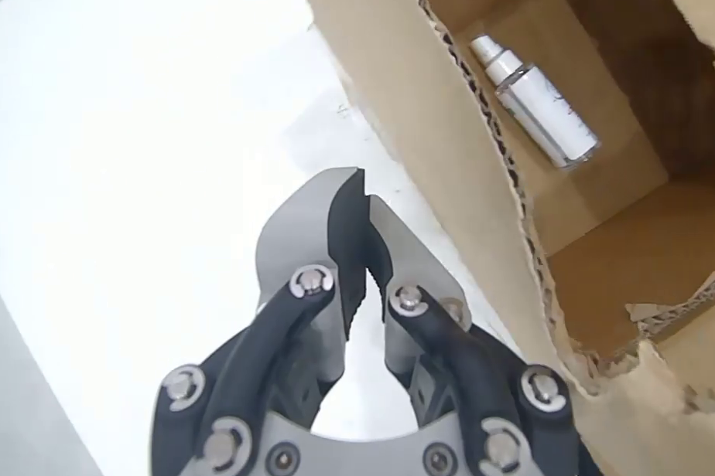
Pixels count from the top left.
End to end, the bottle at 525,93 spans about 139 mm.
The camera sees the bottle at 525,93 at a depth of 303 mm.
